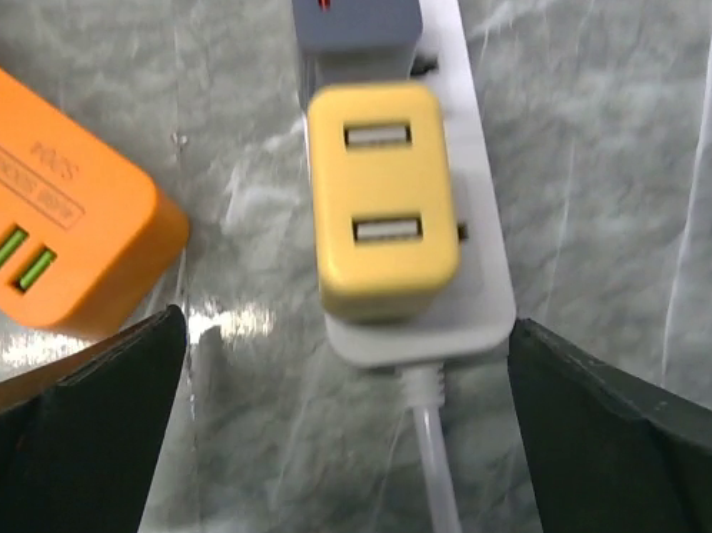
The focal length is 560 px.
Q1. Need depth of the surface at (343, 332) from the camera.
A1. Roughly 140 millimetres.

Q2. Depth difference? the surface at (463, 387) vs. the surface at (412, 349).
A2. Roughly 28 millimetres farther from the camera.

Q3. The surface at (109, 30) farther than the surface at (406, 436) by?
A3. It's 25 millimetres farther away.

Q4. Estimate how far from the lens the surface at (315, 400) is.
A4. Close to 166 millimetres.

